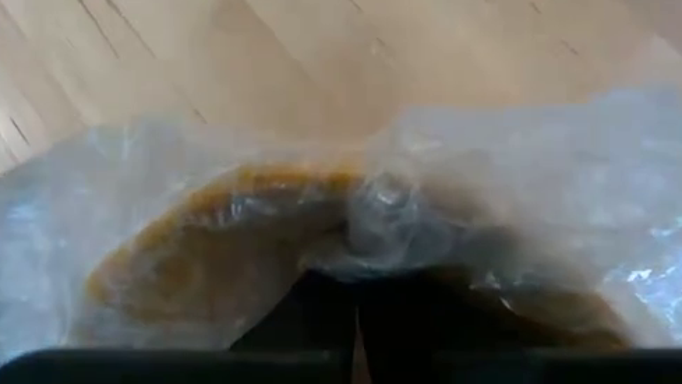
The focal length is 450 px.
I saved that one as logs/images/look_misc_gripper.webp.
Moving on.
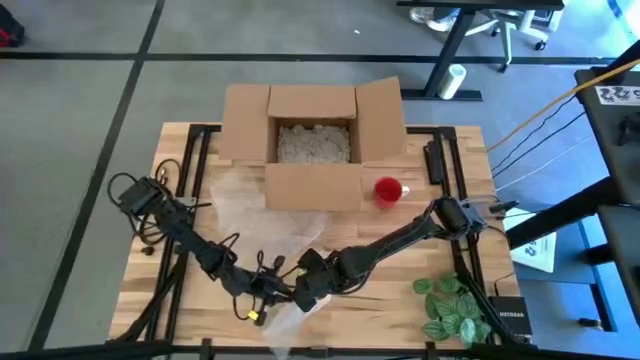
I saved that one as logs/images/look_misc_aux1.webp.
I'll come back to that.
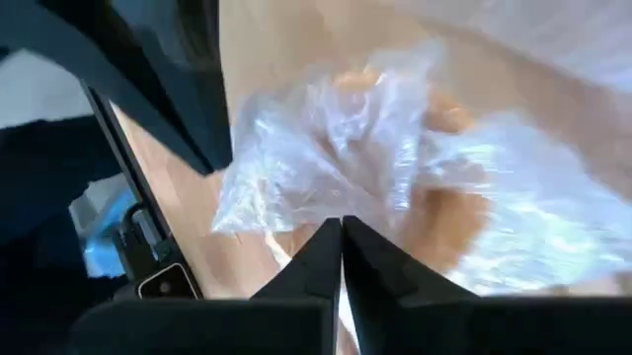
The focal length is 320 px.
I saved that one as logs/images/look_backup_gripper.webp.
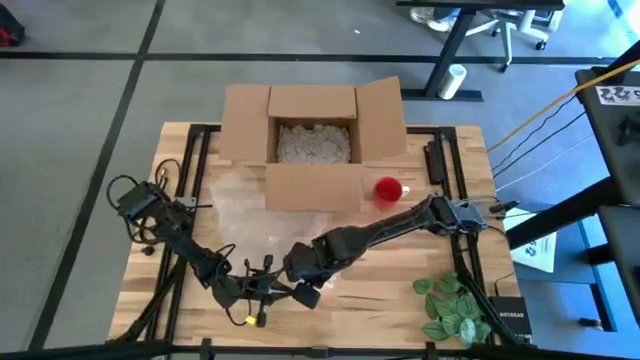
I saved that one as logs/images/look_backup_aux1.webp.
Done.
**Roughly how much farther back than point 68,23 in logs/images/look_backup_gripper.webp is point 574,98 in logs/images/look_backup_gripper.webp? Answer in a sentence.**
My estimate is 86mm.

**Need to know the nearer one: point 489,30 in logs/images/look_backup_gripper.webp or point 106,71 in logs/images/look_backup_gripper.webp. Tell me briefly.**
Point 106,71 in logs/images/look_backup_gripper.webp.

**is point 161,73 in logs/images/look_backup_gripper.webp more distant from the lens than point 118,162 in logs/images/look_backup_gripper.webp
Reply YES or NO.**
NO

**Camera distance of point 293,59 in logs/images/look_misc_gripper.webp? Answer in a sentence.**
Its depth is about 160mm.

